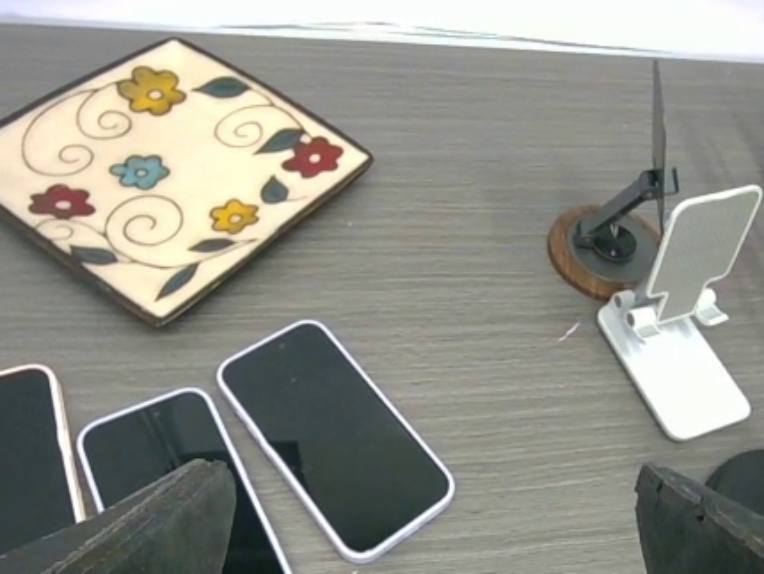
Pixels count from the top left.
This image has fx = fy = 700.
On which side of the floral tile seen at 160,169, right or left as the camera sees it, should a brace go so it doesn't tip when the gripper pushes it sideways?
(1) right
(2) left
(2)
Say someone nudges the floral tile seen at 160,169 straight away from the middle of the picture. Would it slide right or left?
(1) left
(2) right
(1)
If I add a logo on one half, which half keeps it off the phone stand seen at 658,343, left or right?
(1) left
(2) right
(1)
